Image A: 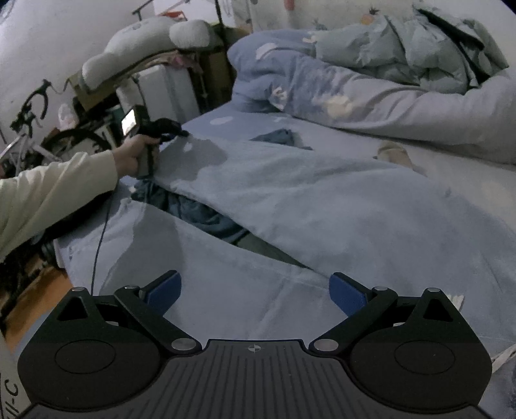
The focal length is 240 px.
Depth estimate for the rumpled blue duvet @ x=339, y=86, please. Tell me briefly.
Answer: Close to 23.4 inches.
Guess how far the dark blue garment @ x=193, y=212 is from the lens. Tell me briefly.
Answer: About 16.2 inches from the camera.
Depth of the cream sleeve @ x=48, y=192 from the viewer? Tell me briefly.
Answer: Around 12.3 inches.
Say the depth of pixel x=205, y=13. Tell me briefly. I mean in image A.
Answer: Estimated at 45.7 inches.
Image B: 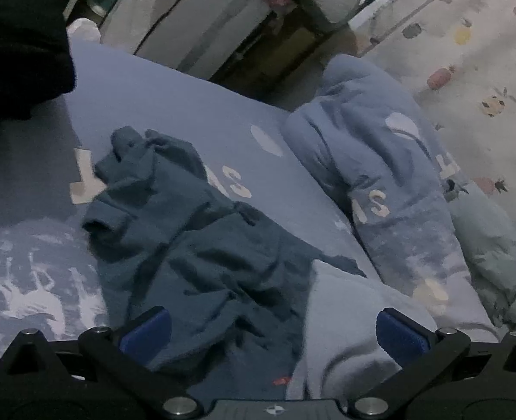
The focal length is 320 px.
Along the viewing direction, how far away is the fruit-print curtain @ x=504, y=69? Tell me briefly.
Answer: The fruit-print curtain @ x=504, y=69 sits about 33.8 inches away.
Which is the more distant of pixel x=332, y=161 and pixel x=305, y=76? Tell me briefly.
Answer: It would be pixel x=305, y=76.
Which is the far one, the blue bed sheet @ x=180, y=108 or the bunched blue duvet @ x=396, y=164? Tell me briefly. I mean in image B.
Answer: The farther one is the bunched blue duvet.
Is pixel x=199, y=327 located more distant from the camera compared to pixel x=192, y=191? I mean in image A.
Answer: No.
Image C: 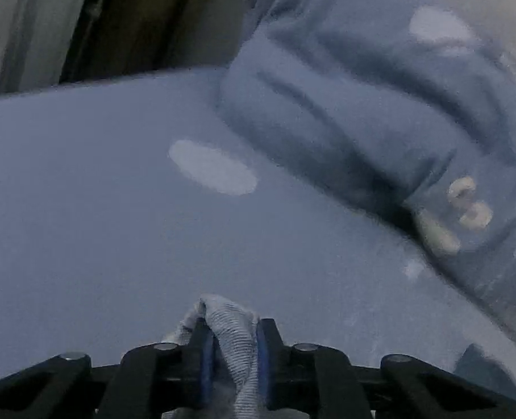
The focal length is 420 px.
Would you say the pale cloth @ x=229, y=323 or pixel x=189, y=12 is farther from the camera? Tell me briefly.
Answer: Pixel x=189, y=12 is farther.
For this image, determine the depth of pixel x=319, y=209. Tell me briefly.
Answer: 15.6 inches from the camera.
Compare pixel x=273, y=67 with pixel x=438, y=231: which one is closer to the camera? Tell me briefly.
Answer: Pixel x=438, y=231 sits closer.
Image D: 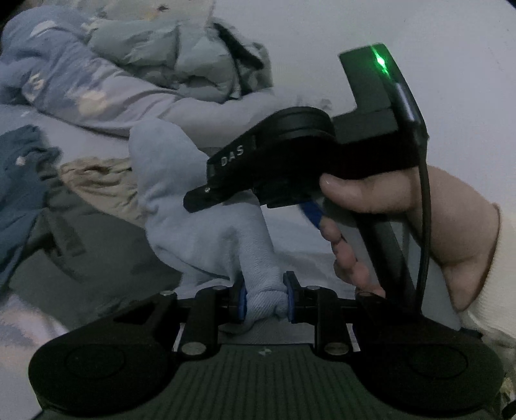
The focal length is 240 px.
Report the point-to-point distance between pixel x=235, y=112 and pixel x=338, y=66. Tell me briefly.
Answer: Somewhere around 38.8 inches.
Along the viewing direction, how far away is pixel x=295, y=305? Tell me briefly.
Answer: It's 3.8 inches away.
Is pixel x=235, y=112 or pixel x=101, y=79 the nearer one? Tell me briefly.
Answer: Pixel x=101, y=79 is nearer.
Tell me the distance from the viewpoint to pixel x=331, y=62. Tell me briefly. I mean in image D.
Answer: Roughly 45.9 inches.
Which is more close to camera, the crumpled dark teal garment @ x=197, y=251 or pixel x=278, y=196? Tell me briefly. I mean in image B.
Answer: Should be the crumpled dark teal garment @ x=197, y=251.
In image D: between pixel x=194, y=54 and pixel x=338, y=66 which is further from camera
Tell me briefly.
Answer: That's pixel x=338, y=66.
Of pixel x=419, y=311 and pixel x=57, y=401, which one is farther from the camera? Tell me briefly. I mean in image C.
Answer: Pixel x=419, y=311 is the more distant one.
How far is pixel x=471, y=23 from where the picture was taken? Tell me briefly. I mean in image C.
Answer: Roughly 18.2 inches from the viewpoint.
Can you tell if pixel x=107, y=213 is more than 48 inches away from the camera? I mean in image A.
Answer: No.
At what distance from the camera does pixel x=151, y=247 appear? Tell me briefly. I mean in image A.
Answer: Looks like 15.9 inches.
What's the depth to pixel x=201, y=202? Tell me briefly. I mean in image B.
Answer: 12.0 inches from the camera.
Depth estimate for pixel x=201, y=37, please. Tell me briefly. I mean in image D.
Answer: Close to 21.6 inches.
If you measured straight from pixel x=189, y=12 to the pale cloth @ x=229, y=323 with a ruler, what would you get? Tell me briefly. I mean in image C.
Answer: Somewhere around 38.4 inches.
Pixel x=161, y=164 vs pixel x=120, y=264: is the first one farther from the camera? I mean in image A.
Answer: Yes.
